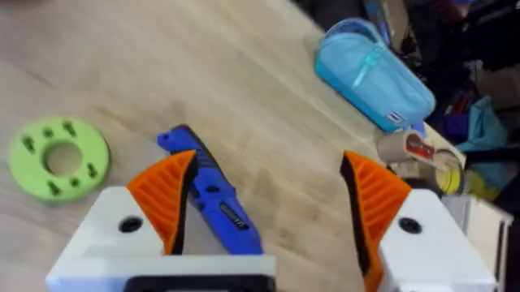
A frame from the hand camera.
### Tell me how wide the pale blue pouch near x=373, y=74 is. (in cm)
10.7 cm.

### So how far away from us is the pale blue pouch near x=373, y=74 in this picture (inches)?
18.8 in.

